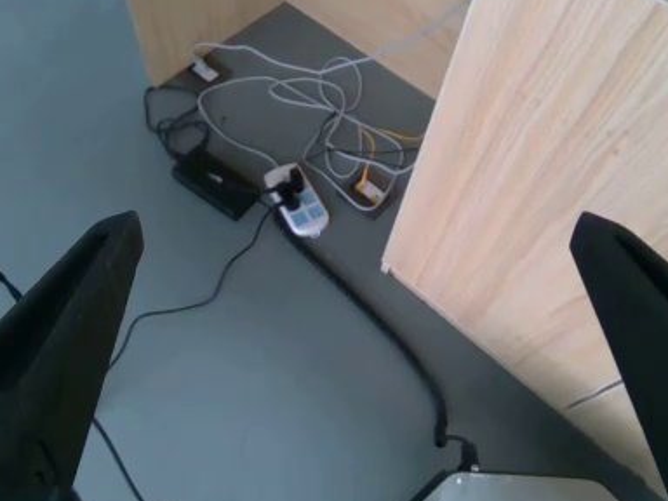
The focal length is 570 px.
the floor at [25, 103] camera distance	125.4 cm
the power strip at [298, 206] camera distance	119.1 cm
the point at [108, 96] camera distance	128.6 cm
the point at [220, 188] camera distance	118.4 cm
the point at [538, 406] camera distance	110.2 cm
